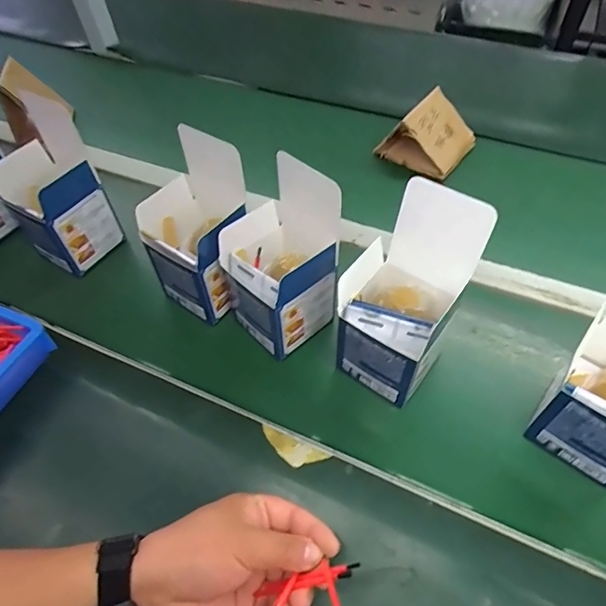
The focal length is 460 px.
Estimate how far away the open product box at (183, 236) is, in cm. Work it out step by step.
Opposite edges: (204, 132), (176, 302)
Physical span ~ 18.2 cm
Span in the image = sqrt((204 - 176)**2 + (302 - 132)**2) = 172 px
Distance = focal length * physical span / span in the image = 460 * 18.2 / 172 = 48.7 cm
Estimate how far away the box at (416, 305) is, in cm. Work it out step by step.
Opposite edges: (447, 187), (361, 384)
Physical span ~ 20.0 cm
Span in the image = sqrt((447 - 361)**2 + (384 - 187)**2) = 215 px
Distance = focal length * physical span / span in the image = 460 * 20.0 / 215 = 42.8 cm
